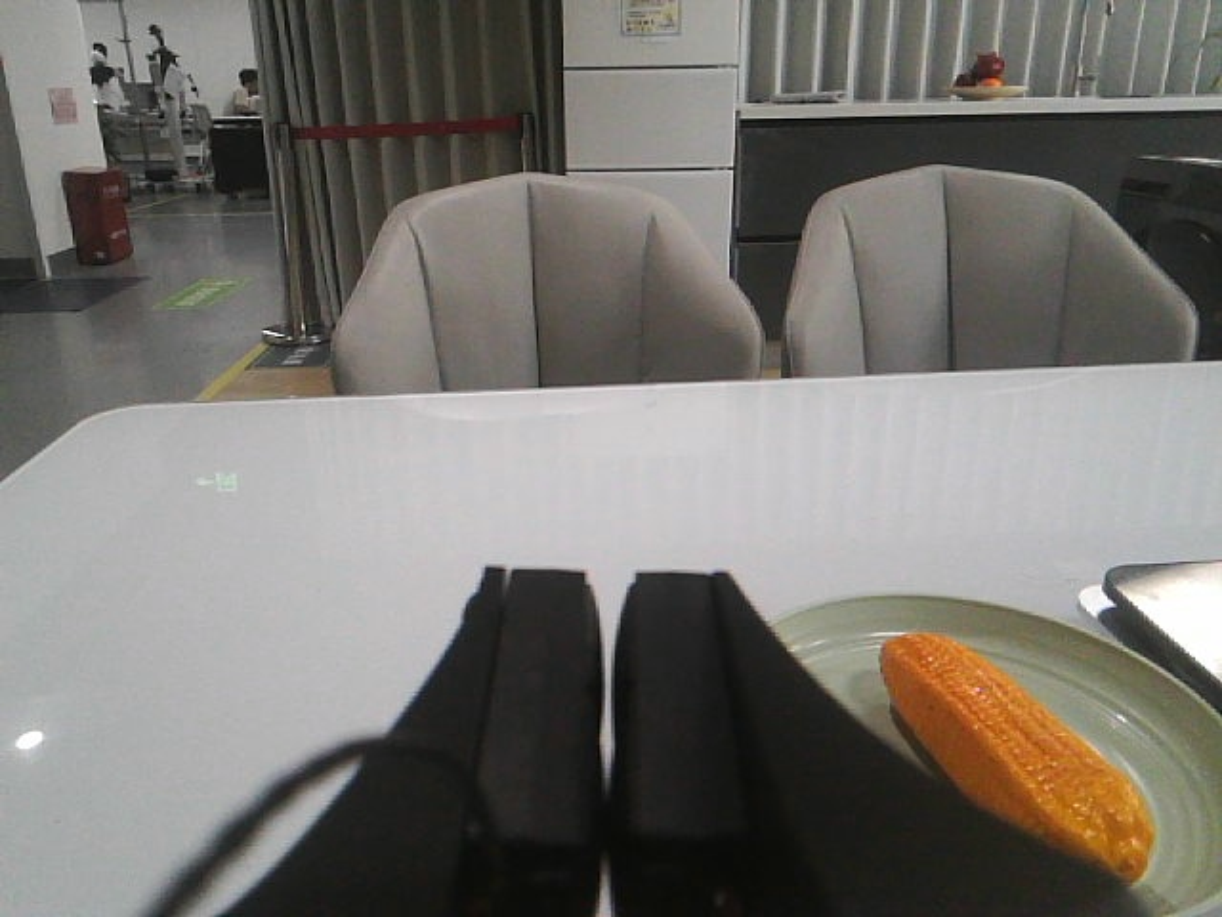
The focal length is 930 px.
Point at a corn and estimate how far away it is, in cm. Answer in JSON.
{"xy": [999, 744], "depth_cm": 33.6}
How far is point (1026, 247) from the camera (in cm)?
117.8
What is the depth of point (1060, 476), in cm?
67.1
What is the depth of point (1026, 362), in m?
1.186
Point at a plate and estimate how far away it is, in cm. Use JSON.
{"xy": [1156, 730], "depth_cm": 38.4}
